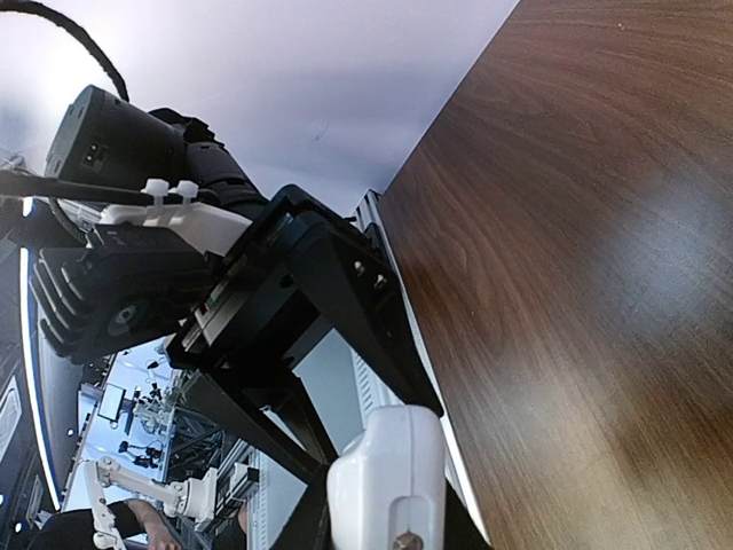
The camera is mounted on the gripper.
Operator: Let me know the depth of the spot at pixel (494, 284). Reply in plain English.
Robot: The range from the camera to the spot at pixel (494, 284) is 35.6 centimetres.
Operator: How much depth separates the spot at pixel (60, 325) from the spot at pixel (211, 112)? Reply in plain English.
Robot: Subtracting the depth of the spot at pixel (60, 325) from that of the spot at pixel (211, 112) gives 52.9 centimetres.
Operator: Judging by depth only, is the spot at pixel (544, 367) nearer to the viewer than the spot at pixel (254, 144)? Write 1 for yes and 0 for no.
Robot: 1
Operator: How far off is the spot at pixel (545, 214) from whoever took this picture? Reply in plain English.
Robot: From the lens, the spot at pixel (545, 214) is about 32.7 centimetres away.
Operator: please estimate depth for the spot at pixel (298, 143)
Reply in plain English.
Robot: The spot at pixel (298, 143) sits 65.7 centimetres from the camera.
